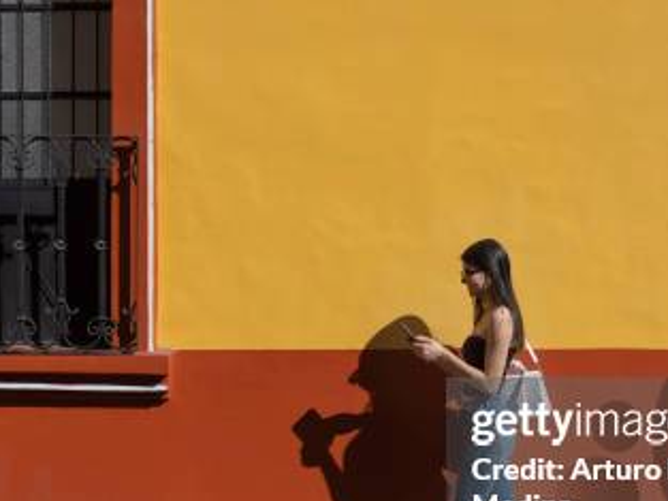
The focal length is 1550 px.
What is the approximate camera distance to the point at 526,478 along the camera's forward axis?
20.6ft

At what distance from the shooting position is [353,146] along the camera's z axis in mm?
6194

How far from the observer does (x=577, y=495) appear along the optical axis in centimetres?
627

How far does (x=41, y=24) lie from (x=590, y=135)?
2336 millimetres

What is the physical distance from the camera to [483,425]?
579 centimetres

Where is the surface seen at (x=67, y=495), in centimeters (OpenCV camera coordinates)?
(-108, 99, 623)

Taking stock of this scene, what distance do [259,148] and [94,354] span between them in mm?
1052

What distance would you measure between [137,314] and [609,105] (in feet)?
6.72

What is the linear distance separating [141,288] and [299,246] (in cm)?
65

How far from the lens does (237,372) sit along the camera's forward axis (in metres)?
6.21

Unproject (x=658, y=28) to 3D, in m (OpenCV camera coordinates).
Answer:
(1.28, -0.88, 6.19)

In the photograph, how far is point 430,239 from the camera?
6.20 meters

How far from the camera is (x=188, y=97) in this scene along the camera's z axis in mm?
6219

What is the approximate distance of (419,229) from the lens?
6201 mm

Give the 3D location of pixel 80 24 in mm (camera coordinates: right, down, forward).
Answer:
(-1066, -948, 6560)

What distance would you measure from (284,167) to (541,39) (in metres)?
1.13

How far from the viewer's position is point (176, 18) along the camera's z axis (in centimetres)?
622

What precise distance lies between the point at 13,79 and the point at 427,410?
2233mm
